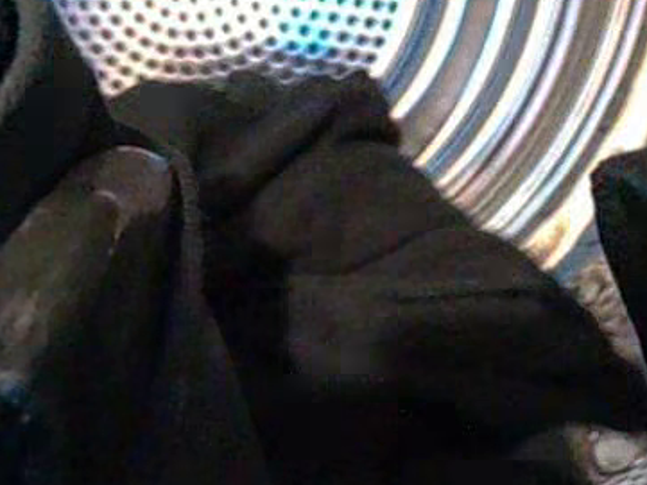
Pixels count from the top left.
What's the distance between pixel column 246, row 67 and pixel column 495, row 335 (millimeters)? Just the number.
395
Tell me the distance from the viewpoint to pixel column 160, row 6. (in millimeters) Just the number.
510
For pixel column 241, row 47 and pixel column 495, row 335, whose distance to the camera is larger?
pixel column 241, row 47
